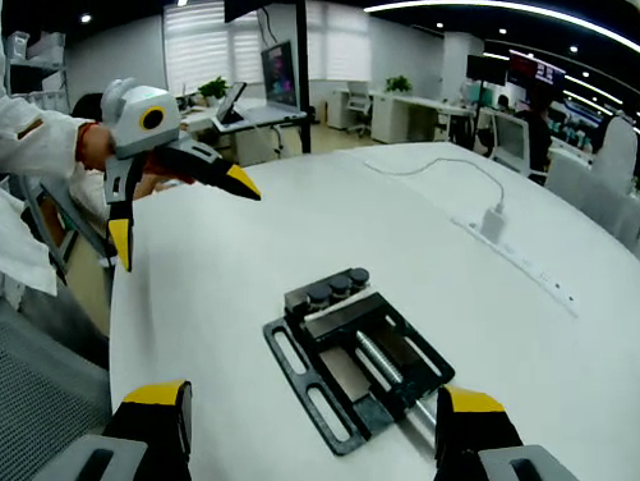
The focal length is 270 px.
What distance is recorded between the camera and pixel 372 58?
428.6cm

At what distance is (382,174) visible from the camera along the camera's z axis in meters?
0.644

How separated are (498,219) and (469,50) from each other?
5.985 meters

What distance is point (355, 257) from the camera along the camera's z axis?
0.372 m

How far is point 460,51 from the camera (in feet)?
13.475

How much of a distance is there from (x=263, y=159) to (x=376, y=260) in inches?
110.12

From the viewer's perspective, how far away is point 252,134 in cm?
273.7

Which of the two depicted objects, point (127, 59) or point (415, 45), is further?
point (415, 45)

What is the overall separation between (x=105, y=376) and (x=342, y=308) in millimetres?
271

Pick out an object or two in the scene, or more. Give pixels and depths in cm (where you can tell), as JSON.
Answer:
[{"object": "vise", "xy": [313, 374], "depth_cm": 22.1}, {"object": "vials", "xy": [332, 287], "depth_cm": 23.7}, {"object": "mesh chair", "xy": [14, 407]}]

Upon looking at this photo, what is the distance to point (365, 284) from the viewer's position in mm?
252

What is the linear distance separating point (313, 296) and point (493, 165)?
952mm

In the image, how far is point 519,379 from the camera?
0.204 metres

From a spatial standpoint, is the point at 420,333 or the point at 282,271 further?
the point at 282,271

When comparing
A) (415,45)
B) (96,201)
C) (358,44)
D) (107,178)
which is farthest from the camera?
(415,45)

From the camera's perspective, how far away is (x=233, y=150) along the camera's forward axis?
9.360 feet

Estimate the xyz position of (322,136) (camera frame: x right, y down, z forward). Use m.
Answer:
(0.053, -1.630, 4.027)

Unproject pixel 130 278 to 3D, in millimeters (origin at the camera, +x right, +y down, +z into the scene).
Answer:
(-275, 51, 323)
